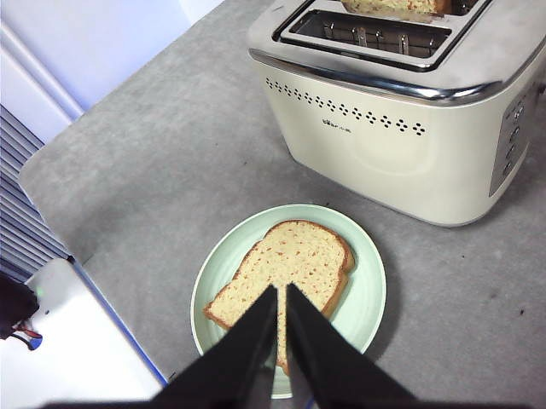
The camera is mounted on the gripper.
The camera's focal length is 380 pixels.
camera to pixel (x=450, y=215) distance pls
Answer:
roughly 36 cm
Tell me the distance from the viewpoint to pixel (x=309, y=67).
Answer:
roughly 32 cm
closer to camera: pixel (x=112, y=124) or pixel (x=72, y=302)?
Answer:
pixel (x=72, y=302)
